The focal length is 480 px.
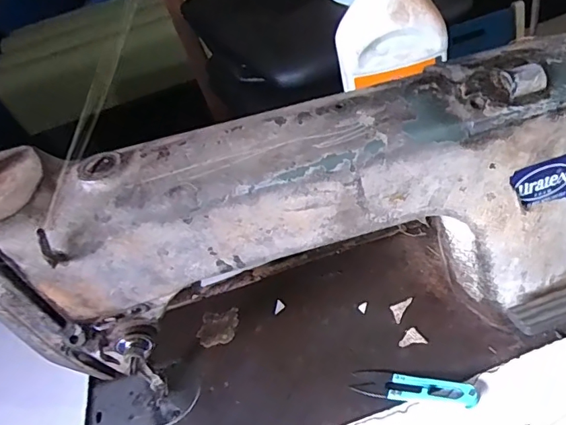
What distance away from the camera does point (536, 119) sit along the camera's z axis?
27.2 centimetres

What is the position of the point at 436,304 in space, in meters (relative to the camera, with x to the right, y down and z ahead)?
(0.145, 0.086, 0.434)

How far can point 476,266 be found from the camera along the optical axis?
14.20 inches

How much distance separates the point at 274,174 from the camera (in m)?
0.271

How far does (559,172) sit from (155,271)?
26.5 cm

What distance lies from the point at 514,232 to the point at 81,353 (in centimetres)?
30.6

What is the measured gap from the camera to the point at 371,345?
0.421m

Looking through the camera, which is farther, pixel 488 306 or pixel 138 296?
pixel 488 306

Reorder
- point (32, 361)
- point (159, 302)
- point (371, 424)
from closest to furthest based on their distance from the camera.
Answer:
point (159, 302)
point (371, 424)
point (32, 361)

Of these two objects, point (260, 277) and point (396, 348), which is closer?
point (396, 348)

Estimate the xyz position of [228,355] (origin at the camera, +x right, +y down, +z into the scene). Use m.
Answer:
(-0.049, 0.133, 0.455)

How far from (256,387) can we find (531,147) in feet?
0.974

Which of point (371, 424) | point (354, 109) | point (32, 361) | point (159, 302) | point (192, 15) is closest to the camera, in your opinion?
point (354, 109)

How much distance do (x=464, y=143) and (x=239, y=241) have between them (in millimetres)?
145

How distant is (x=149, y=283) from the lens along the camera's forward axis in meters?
0.304

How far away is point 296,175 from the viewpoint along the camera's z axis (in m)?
0.272

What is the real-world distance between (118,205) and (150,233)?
0.022 metres

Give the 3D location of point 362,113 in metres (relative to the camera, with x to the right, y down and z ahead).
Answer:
(0.047, -0.058, 0.280)

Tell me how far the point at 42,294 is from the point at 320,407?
223mm

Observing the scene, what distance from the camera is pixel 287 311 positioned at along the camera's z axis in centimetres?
47.3

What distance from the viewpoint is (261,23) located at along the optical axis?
34.50 inches

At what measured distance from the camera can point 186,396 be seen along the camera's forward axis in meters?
0.436

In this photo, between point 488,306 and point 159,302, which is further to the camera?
point 488,306
